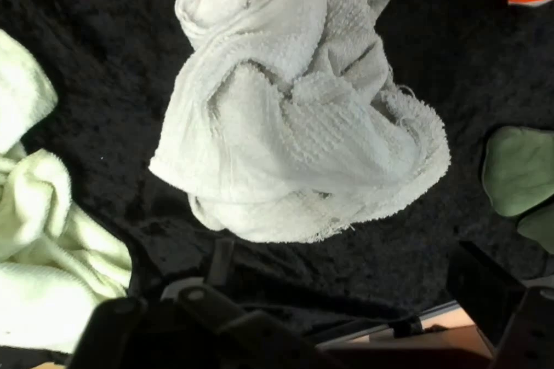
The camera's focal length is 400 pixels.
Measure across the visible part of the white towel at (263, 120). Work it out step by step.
Real span ≈ 17.5 cm
Edge pixels: (164, 120), (440, 120)
Apparent span = 440 − 164 = 276 px
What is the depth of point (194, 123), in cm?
24.8
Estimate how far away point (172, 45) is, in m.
0.27
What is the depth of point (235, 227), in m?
0.29
